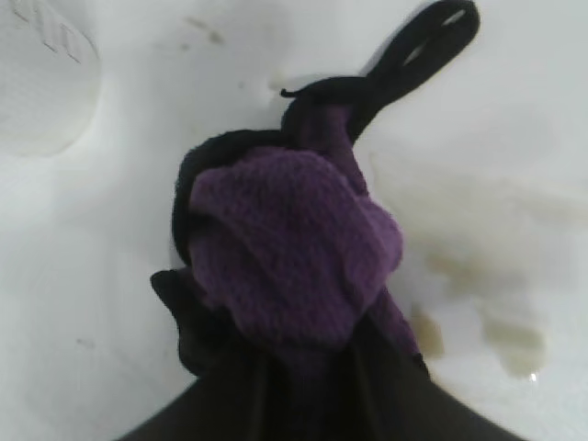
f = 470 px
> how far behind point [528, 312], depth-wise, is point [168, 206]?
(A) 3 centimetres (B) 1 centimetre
(A) 3 centimetres
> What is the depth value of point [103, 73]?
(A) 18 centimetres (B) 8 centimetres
(A) 18 centimetres
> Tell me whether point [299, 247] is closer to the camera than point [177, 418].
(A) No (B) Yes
(A) No
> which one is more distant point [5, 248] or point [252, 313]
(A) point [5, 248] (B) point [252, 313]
(A) point [5, 248]
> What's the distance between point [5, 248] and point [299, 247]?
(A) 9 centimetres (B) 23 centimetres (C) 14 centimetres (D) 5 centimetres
(C) 14 centimetres
